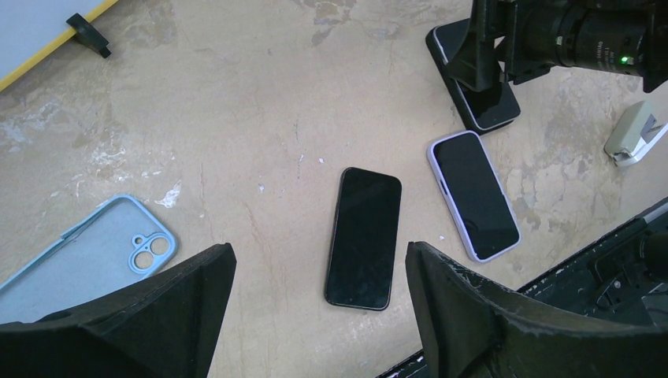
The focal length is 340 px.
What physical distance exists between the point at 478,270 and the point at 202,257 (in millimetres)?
357

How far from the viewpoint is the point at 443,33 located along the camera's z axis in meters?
0.427

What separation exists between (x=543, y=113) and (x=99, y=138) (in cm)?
53.8

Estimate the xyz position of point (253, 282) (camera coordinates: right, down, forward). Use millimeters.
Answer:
(-84, 88, 330)

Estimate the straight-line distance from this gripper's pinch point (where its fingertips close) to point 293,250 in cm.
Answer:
20.4

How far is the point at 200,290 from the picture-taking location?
0.111 meters

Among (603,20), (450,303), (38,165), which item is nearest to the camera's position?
(450,303)

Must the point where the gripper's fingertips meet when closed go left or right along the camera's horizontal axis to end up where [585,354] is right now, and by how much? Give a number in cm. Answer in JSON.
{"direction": "right", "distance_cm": 4.2}

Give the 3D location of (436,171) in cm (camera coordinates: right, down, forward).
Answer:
(11.4, -2.5, 39.9)

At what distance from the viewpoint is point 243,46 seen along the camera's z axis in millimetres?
372

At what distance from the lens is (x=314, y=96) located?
1.256 ft

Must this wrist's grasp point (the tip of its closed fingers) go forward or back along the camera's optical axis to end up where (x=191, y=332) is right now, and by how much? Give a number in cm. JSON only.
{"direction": "back", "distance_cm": 4.4}

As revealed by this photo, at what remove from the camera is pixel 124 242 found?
0.305 metres

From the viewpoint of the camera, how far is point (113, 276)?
29.8cm

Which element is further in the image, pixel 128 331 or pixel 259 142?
pixel 259 142

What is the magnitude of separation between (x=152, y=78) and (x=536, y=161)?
473mm

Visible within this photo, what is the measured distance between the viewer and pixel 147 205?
31.9 cm

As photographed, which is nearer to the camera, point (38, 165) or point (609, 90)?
point (38, 165)

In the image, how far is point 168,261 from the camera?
314mm

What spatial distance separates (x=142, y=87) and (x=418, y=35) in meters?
0.331

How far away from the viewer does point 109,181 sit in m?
0.314

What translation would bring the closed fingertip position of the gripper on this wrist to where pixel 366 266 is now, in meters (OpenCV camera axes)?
(0.037, 0.053, 0.206)

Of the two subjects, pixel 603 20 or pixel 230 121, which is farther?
pixel 230 121

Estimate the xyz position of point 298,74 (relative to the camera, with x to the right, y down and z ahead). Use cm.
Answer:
(-4.5, -13.3, 38.3)

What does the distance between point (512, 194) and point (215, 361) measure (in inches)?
15.21

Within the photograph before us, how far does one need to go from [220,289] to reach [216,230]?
8.37 inches

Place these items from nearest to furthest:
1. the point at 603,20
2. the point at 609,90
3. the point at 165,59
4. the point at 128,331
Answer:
the point at 128,331, the point at 603,20, the point at 165,59, the point at 609,90
